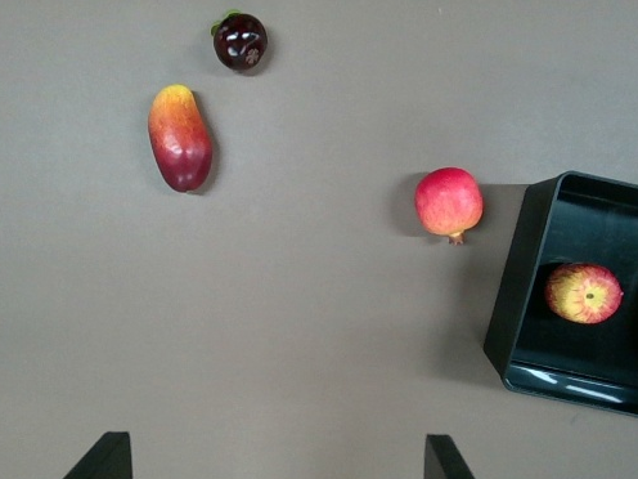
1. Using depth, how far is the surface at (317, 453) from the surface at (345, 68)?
494 millimeters
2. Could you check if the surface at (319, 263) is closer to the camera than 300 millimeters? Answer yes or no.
no
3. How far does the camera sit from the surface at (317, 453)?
652 millimeters
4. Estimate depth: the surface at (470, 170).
619 millimeters
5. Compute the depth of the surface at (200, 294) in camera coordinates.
633 millimeters
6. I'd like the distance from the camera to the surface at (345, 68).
609 millimeters
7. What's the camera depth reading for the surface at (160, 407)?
647 millimeters
